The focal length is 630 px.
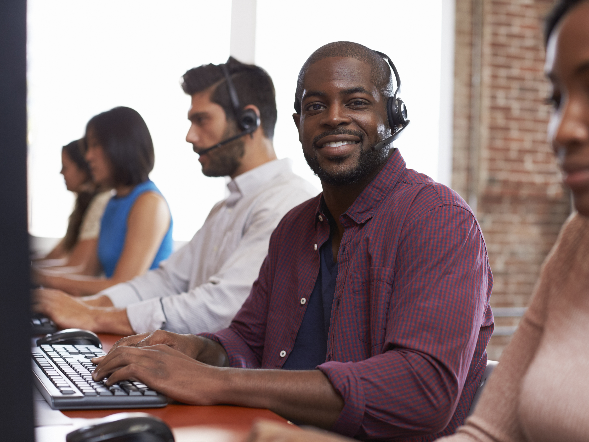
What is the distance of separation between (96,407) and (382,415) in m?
0.45

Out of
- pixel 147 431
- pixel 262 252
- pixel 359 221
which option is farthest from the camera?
pixel 262 252

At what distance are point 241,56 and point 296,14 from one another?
1.47 ft

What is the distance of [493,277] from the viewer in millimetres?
3787

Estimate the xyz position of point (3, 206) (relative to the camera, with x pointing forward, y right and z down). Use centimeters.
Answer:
(40, -18, -1)

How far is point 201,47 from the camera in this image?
3915mm

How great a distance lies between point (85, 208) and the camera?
3689 millimetres

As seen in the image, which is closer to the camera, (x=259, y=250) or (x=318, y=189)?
(x=259, y=250)

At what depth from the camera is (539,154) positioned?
161 inches

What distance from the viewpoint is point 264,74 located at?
245cm

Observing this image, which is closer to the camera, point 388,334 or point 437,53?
point 388,334

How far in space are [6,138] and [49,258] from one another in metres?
3.68

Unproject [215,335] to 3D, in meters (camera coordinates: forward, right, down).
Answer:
(1.47, -0.18, 0.26)

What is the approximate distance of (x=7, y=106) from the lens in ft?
1.32

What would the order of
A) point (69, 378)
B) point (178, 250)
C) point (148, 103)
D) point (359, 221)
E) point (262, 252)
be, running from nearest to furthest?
point (69, 378), point (359, 221), point (262, 252), point (178, 250), point (148, 103)

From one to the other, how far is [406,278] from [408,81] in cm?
316

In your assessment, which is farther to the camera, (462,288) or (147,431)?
(462,288)

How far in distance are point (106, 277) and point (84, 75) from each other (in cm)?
136

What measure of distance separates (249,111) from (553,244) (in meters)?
2.69

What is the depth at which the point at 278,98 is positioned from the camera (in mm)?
3962

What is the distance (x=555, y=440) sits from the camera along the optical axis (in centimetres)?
72

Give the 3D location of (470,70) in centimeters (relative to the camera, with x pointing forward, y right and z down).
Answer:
(406, 114, -97)

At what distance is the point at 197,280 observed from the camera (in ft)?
7.50
